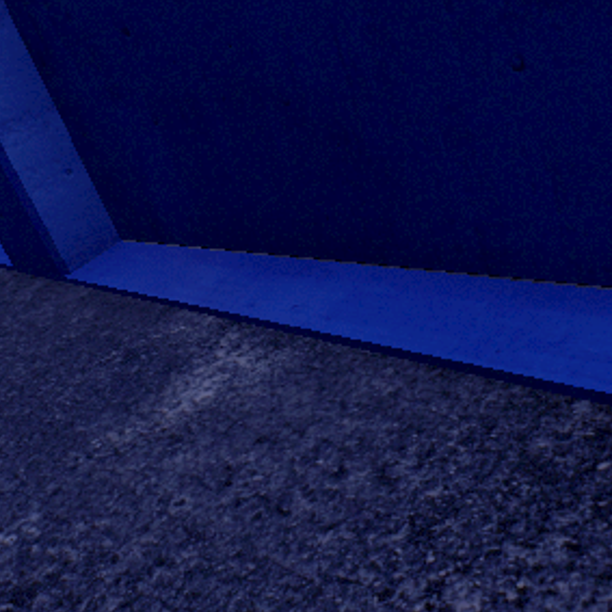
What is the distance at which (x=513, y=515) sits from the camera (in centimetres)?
187

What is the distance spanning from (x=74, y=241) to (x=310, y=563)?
130 inches

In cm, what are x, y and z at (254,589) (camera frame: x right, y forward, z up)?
(-15, 190, -77)

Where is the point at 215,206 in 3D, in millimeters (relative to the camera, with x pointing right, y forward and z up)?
(-519, 3775, 551)

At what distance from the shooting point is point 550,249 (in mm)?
2557

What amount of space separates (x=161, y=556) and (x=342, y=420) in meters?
0.75

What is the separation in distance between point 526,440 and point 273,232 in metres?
1.84

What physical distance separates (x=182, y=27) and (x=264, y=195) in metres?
0.88

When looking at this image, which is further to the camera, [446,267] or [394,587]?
[446,267]

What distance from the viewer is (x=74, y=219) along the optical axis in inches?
179

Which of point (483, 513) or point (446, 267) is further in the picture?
point (446, 267)

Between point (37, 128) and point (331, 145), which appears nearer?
point (331, 145)

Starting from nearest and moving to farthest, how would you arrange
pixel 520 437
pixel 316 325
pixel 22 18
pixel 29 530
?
pixel 520 437 < pixel 29 530 < pixel 316 325 < pixel 22 18

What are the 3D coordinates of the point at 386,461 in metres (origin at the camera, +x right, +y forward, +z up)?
(0.23, 2.17, -0.47)

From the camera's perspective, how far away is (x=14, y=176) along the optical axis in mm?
4225

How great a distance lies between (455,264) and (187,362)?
4.00ft

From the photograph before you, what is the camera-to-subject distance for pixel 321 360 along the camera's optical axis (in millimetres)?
2764

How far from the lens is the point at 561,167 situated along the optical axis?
235 cm

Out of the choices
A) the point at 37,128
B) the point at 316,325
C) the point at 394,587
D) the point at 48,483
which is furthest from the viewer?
the point at 37,128

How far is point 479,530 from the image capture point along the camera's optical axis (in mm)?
1859

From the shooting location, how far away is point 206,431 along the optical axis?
2.59 meters

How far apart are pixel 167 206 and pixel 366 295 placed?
1.66m

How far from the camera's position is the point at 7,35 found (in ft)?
13.3
